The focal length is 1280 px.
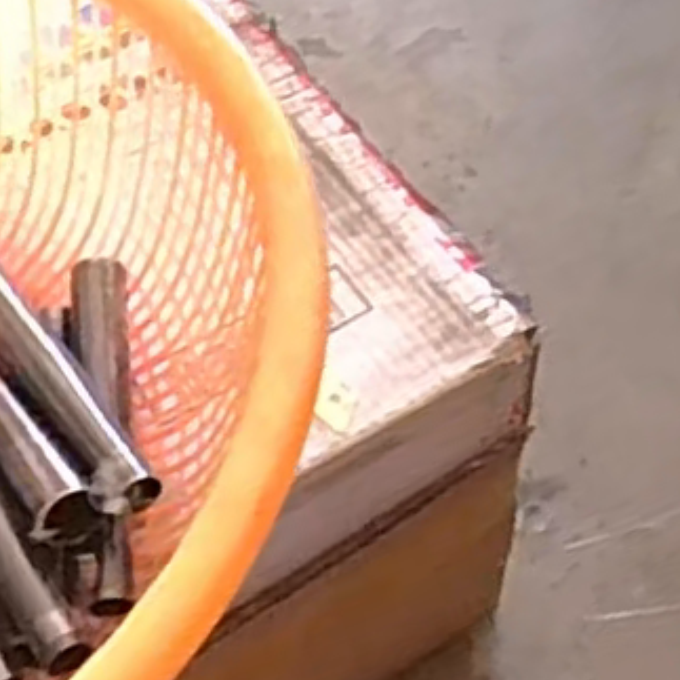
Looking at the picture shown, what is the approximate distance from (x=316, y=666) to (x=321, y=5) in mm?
581

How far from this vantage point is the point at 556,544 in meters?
0.793

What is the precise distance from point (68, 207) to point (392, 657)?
315 mm

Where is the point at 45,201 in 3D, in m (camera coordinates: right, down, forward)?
(-0.130, -0.061, 0.559)

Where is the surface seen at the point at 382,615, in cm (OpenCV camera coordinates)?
(2.1, 14.2, 66.1)

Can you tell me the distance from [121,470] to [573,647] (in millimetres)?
417

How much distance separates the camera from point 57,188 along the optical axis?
1.824ft

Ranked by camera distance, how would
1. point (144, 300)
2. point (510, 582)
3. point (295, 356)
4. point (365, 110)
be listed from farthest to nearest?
point (365, 110) > point (510, 582) > point (144, 300) > point (295, 356)

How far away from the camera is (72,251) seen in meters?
0.553

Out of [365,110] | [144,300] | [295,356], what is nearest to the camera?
[295,356]

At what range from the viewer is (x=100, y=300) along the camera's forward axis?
512mm

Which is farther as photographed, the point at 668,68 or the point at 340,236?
the point at 668,68

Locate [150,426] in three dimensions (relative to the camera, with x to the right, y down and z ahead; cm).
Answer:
(-7.6, 3.4, 51.0)

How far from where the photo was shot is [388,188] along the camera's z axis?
576mm

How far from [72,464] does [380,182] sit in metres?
0.207

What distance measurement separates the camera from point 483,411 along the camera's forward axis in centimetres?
54.3

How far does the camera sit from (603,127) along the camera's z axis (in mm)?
963

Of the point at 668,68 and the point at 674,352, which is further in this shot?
the point at 668,68

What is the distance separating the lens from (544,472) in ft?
2.677

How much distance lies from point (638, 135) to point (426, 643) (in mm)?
431

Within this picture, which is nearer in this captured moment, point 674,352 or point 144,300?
point 144,300

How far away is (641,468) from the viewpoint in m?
0.811

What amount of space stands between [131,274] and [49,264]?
47 mm
